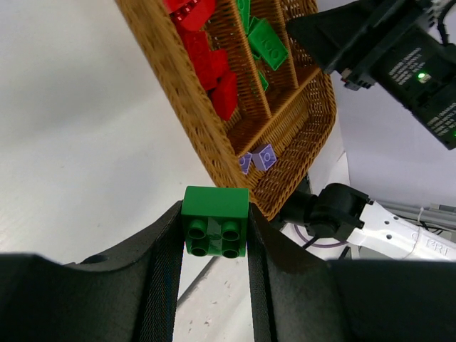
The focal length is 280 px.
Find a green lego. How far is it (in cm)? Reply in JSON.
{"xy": [214, 213], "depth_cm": 12.7}
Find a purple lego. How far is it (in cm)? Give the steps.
Pixel: (265, 158)
Edge pixels: (259, 146), (269, 168)
Size in the image = sqrt((269 - 259)^2 + (168 - 146)^2) = 24 px
True size ≈ 3.8 cm
Distance from the camera = focal length * true size / size in the image = 280 * 3.8 / 24 = 44.3 cm
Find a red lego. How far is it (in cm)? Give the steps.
Pixel: (224, 96)
Edge pixels: (224, 74), (224, 120)
Size in the image = 120 - 74 = 46 px
True size ≈ 5.9 cm
Distance from the camera = focal length * true size / size in the image = 280 * 5.9 / 46 = 35.9 cm
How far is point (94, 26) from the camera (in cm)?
26.2
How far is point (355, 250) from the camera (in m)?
0.948
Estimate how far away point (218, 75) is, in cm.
34.2
